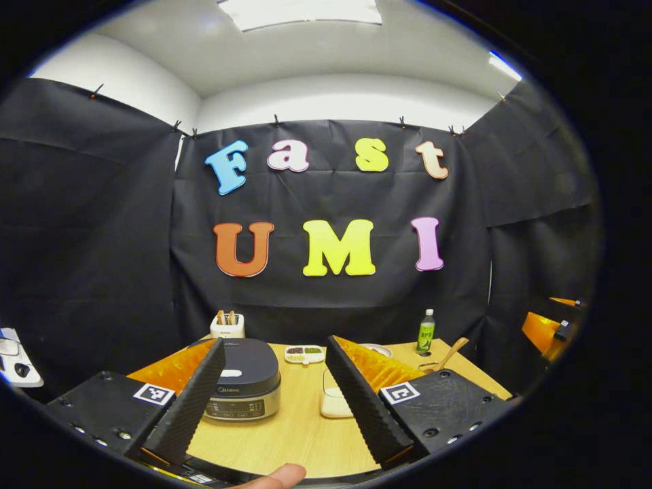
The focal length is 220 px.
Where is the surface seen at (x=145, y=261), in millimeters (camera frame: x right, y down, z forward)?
(-813, 92, 730)

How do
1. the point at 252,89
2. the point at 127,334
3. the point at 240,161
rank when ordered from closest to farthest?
1. the point at 127,334
2. the point at 240,161
3. the point at 252,89

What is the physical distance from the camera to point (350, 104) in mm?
1260

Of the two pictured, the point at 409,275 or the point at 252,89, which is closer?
the point at 409,275

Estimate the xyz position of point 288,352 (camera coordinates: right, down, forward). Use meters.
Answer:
(-0.126, 0.471, 0.732)

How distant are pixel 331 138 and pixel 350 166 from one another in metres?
0.235

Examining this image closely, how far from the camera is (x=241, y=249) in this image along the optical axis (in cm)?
95.4

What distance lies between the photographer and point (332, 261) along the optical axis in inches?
38.02

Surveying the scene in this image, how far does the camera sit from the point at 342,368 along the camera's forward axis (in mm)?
106

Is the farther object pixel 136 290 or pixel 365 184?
pixel 365 184

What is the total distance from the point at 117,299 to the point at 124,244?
286 millimetres

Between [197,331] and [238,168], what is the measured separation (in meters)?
0.994

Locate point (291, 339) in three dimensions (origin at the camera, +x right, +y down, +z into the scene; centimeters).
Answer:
(-14.1, 49.3, 89.0)

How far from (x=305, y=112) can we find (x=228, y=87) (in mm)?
1148

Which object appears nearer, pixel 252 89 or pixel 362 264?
pixel 362 264

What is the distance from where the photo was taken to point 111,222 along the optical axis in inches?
22.48

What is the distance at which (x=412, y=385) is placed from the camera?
7.0 cm

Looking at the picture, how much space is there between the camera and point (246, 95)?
4.633 ft

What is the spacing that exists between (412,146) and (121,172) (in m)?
1.497

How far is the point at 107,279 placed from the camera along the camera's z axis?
0.539 m

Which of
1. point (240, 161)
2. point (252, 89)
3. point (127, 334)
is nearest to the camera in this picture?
point (127, 334)

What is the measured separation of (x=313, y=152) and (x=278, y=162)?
198 mm

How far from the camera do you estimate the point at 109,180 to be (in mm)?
544
